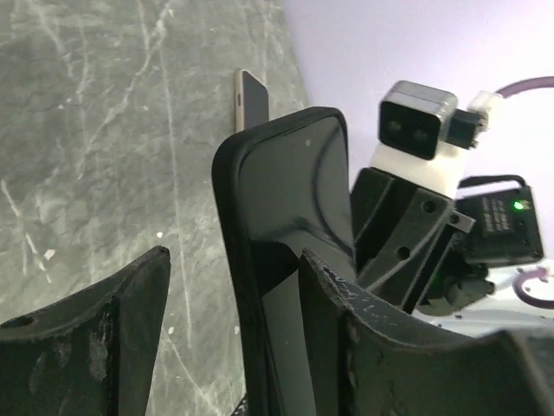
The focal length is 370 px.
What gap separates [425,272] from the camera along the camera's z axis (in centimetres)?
25.2

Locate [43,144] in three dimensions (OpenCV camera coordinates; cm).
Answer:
(-18.3, -5.0, 27.9)

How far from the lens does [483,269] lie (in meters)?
0.32

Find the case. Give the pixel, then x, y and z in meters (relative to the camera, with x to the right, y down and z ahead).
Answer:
[286,182], at (0.003, -0.009, 0.140)

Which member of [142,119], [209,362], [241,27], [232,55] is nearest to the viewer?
[142,119]

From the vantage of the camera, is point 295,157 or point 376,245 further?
point 376,245

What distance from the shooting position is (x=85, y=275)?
293 mm

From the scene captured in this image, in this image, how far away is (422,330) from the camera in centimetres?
7.2

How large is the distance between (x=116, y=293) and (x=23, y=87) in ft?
0.86

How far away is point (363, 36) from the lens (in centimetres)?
72.7

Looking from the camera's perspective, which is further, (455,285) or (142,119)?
(142,119)

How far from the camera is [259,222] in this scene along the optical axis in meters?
0.13

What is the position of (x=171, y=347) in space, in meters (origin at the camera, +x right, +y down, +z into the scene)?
(-0.103, 0.136, 0.358)

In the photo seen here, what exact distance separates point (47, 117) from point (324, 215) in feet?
0.81

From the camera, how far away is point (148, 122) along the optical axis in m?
0.38

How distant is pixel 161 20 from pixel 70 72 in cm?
15.3

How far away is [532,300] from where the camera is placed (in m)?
0.36

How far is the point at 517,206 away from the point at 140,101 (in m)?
0.34
